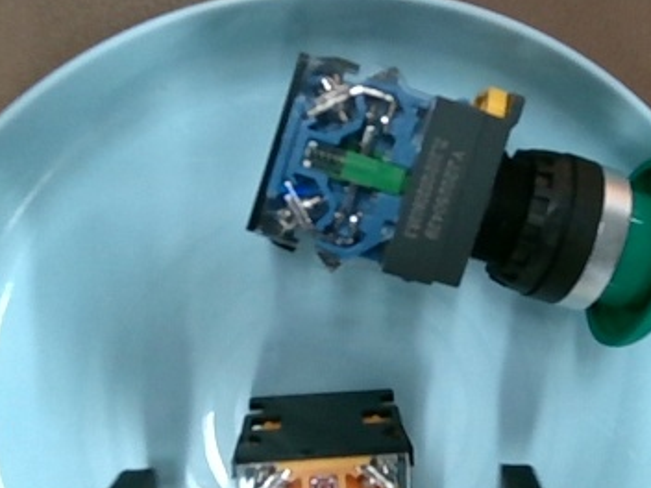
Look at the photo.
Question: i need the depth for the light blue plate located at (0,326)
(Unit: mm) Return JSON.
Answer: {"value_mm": 157}

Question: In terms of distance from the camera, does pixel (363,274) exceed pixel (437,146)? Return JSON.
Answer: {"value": true}

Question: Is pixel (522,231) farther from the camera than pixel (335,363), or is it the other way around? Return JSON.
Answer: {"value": "pixel (335,363)"}

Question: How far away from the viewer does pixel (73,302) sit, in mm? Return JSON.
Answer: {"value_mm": 157}

